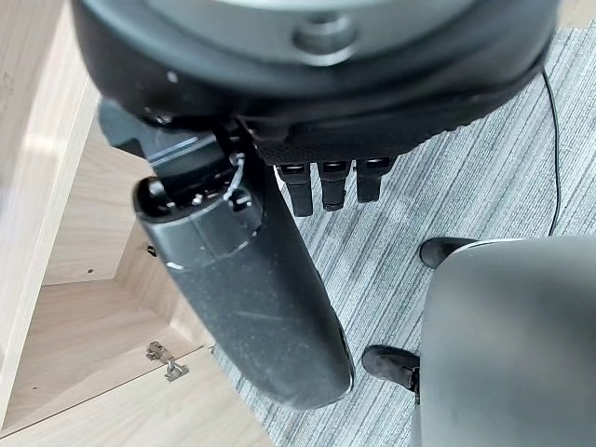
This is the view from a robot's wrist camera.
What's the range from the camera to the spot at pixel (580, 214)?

The spot at pixel (580, 214) sits about 42.6 cm away.

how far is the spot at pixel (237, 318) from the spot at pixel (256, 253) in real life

Approximately 1.9 cm.

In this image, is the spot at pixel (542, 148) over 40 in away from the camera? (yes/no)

No

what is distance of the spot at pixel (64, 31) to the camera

Roughly 25.4 cm from the viewpoint.

